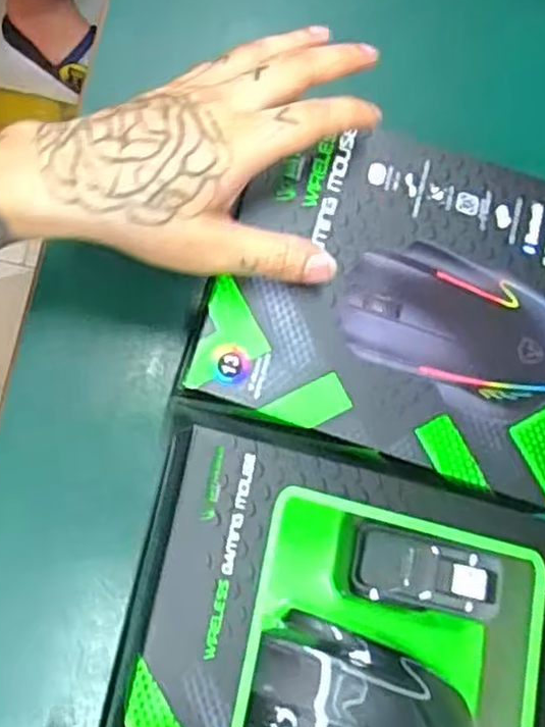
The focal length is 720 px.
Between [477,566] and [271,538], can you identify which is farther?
[477,566]

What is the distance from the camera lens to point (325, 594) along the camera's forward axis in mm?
366

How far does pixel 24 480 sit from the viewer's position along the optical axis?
1.140 feet

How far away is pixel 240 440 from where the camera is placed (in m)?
0.316

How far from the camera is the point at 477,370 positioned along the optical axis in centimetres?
35.7

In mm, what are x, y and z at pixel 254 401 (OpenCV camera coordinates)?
(-10, 16, 330)

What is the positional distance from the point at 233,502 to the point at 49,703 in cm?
13.5

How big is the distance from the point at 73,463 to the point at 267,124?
18.6 centimetres

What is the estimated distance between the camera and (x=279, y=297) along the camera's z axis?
340 millimetres

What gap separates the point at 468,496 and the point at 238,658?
123mm

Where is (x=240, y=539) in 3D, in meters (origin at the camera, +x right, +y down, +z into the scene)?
(-0.015, 0.072, 0.307)

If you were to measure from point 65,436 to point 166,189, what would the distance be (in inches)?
5.60

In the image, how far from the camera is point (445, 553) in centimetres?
35.3

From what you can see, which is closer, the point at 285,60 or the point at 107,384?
the point at 285,60

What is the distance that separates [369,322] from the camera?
0.349 meters

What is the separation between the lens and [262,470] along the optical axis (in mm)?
315

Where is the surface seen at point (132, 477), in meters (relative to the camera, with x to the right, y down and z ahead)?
(-0.071, 0.056, 0.358)

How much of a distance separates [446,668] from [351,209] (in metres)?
0.222

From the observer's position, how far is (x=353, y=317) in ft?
1.138

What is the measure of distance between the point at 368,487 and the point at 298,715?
0.322 ft
